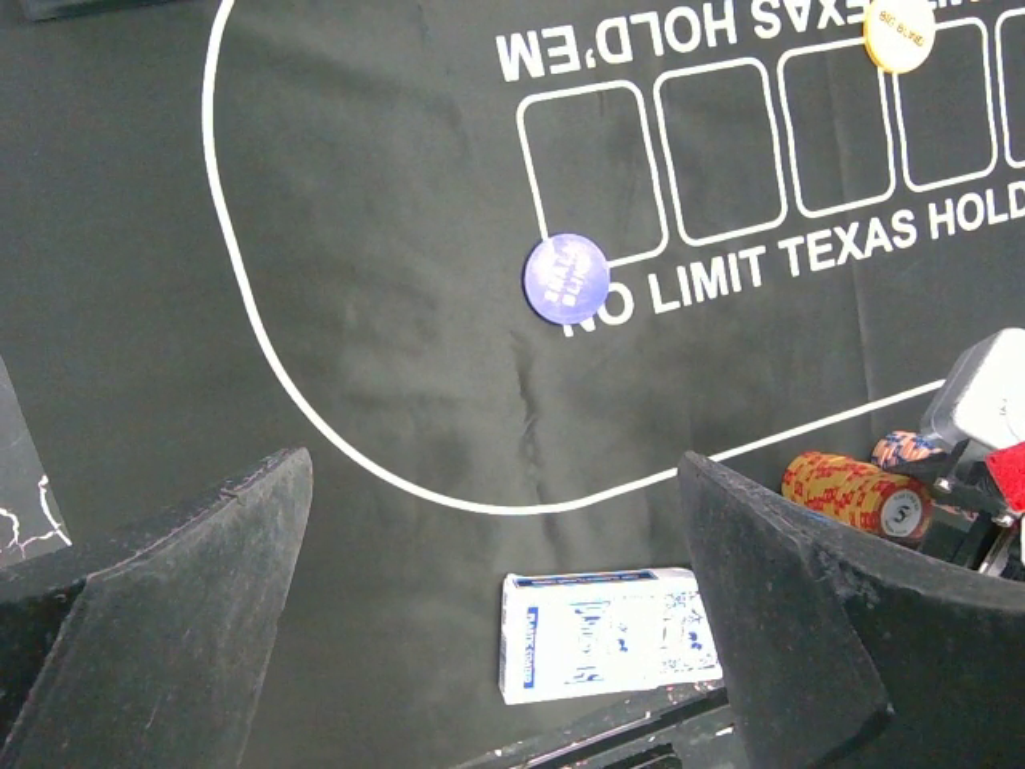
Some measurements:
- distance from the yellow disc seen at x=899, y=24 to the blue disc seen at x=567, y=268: 25.1 cm.
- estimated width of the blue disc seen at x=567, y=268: 4.7 cm.
